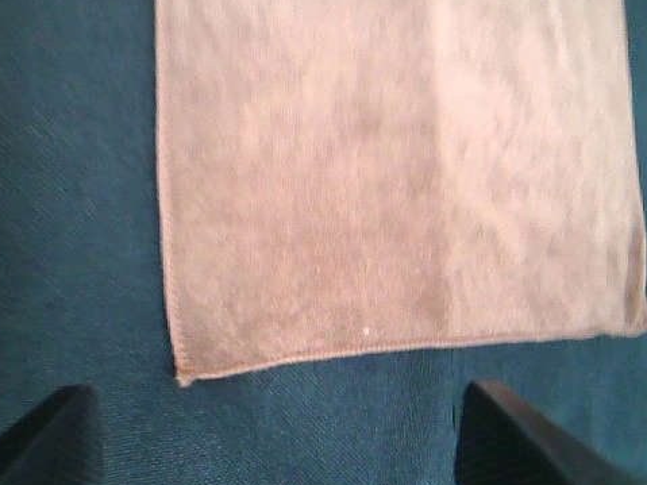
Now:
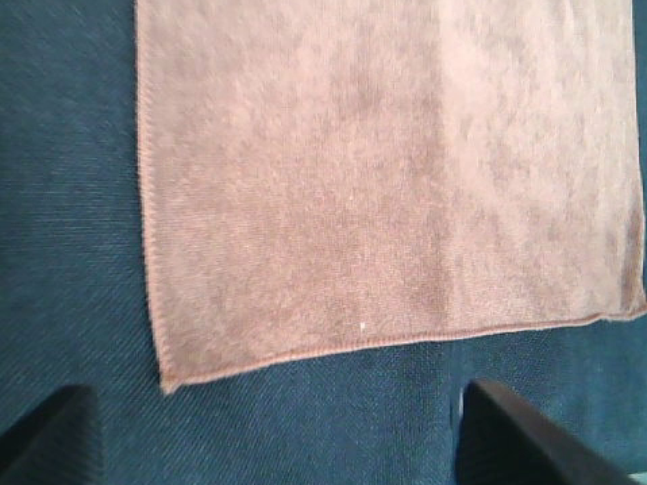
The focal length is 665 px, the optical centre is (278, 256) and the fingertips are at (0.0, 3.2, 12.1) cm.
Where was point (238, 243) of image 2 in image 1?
[248, 253]
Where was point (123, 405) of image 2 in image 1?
[142, 396]
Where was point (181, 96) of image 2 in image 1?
[196, 122]
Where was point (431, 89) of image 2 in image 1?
[428, 116]
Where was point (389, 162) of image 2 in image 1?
[389, 181]
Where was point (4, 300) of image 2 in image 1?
[38, 298]
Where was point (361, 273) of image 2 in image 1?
[364, 282]
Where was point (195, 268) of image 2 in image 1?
[208, 274]
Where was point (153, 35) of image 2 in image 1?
[171, 70]
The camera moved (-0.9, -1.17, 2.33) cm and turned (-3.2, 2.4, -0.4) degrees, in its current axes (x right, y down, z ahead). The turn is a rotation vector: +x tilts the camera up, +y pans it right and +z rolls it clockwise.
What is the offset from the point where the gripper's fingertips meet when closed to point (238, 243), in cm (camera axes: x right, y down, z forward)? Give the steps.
Same point in image 1: (248, 253)
Lens distortion: small
Corrected for the turn = (248, 253) rotated by (3.2, -2.4, 0.4) degrees = (220, 215)
Disparity in y = 215 - 243 = -28 px
Pixels from centre = 215 - 256 = -41 px
Depth = (focal length * move down - pixels from centre * move ahead) / disparity = (665 * (-1.17) - (-41) * 2.33) / (-28) = (-778.05 - (-95.53)) / (-28) = -682.52 / (-28) = 24.4 cm
Right of the camera = (x - centre x) * depth / focal length = (238 - 278) * 24.4 / 665 = -1.5 cm
Down from the camera = (y - centre y) * depth / focal length = (243 - 256) * 24.4 / 665 = -0.5 cm
Offset = (right, down, depth) - fingertips = (-1.5, -0.5, 24.4) - (0.0, 3.2, 12.1) = (-1.5, -3.7, 12.3) cm
Between the fingers? no
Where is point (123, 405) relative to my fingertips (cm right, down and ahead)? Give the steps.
Same point in image 1: (142, 396)
Lens distortion: small
Corrected for the turn = (142, 396) rotated by (3.2, -2.4, 0.4) degrees = (113, 358)
Disparity in y = 358 - 405 = -47 px
Pixels from centre = 358 - 256 = 102 px
Depth = (focal length * move down - pixels from centre * move ahead) / disparity = (665 * (-1.17) - 102 * 2.33) / (-47) = (-778.05 - 237.66) / (-47) = -1015.71 / (-47) = 21.6 cm
Right of the camera = (x - centre x) * depth / focal length = (123 - 278) * 21.6 / 665 = -5.0 cm
Down from the camera = (y - centre y) * depth / focal length = (405 - 256) * 21.6 / 665 = 4.8 cm
Offset = (right, down, depth) - fingertips = (-5.0, 4.8, 21.6) - (0.0, 3.2, 12.1) = (-5.0, 1.6, 9.5) cm
Between the fingers? no
